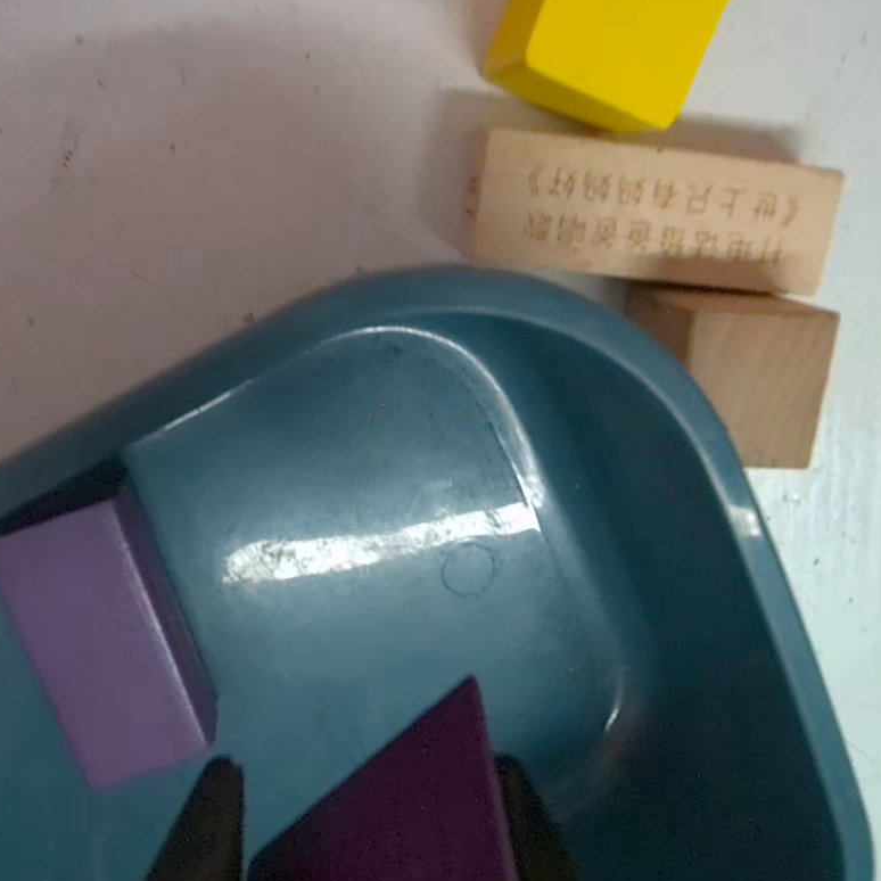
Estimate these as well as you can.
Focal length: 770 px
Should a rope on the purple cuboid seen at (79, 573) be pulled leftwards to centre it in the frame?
No

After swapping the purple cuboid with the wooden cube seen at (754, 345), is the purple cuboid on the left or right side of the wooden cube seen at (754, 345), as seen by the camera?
Right

